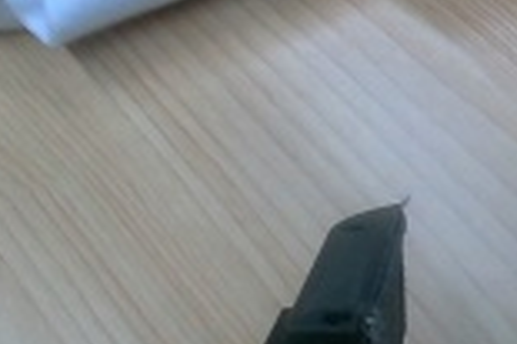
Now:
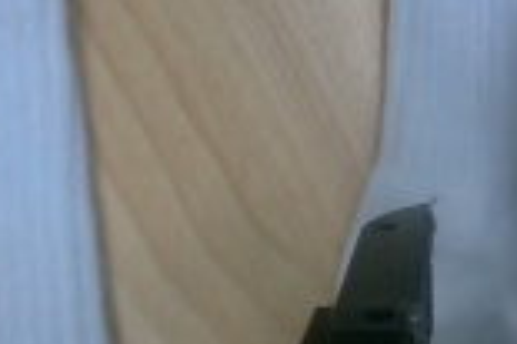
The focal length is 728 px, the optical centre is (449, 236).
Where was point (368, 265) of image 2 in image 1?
on the gripper
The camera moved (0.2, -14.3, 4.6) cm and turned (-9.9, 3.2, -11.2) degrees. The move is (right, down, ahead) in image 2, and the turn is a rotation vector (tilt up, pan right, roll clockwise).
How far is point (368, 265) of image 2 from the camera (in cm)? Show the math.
Same point in image 1: it moves with the camera, so can't triangulate
Depth ≈ 8.7 cm
